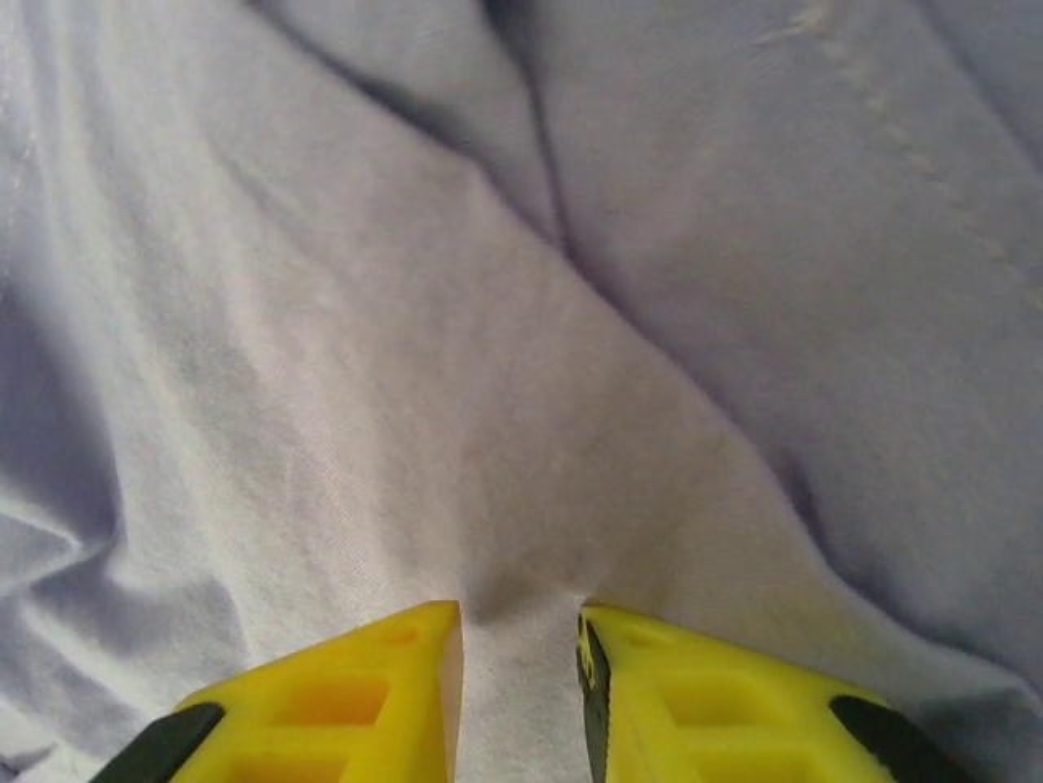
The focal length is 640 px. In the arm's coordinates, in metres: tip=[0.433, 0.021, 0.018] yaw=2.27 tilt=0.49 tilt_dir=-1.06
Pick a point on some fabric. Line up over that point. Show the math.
Fabric: pixel (408, 359)
Going straight down, the gripper lands at: (536, 617)
Gap right in the picture ≈ -0.020 m
Gap up in the picture ≈ 0.039 m
Picture right, in the arm's axes = (cos(yaw), sin(yaw)) = (cos(2.27), sin(2.27)) = (-0.644, 0.765)
Picture up, in the arm's axes = (-sin(yaw), cos(yaw)) = (-0.765, -0.644)
Move = gap right × picture right + gap up × picture up = -0.020 × (-0.644, 0.765) + 0.039 × (-0.765, -0.644) = (-0.017, -0.040) m
Target = tip + move = (0.433, 0.021) + (-0.017, -0.040) = (0.416, -0.019) m
Length of the move = √((-0.017)² + (-0.040)²) = 0.043 m
Already lined up (within 0.02 m)? 0.043 ≥ 0.02, so no
